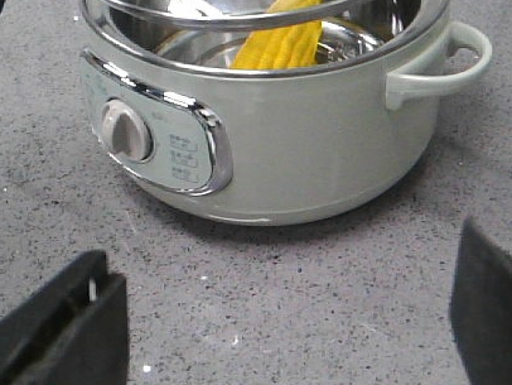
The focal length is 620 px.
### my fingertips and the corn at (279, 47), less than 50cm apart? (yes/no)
Yes.

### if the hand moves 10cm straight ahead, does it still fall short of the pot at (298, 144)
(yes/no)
Yes.

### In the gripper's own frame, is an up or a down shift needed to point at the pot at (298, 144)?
Down.

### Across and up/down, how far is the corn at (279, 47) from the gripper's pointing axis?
Left: 0.1cm; down: 3.2cm.

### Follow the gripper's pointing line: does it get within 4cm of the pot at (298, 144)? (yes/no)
No.

